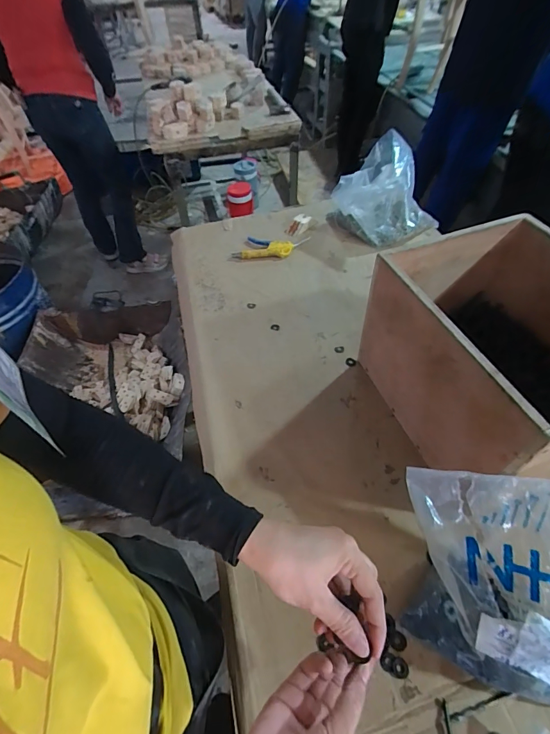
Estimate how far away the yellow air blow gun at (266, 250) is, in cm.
92.2
